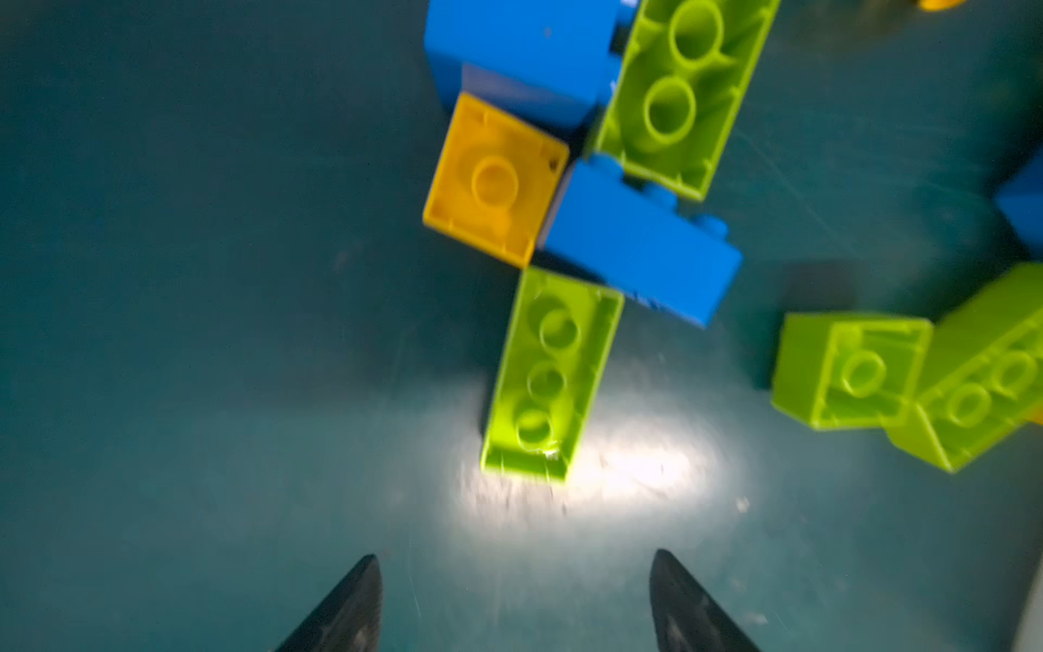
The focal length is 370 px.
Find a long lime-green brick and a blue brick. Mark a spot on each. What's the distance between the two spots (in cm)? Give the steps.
Long lime-green brick: pixel (550, 375), depth: about 12.0 cm
Blue brick: pixel (637, 242), depth: about 9.2 cm
Difference across the image: about 3.8 cm
Depth difference = 12.0 - 9.2 = 2.8 cm
Distance = sqrt(difference across the image^2 + depth difference^2) = sqrt(3.8^2 + 2.8^2) = 4.7 cm
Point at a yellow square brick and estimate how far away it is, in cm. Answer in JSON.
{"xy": [493, 181], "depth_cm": 10.2}
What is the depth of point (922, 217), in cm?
12.4
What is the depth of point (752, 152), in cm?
11.5
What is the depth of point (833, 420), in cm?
11.8
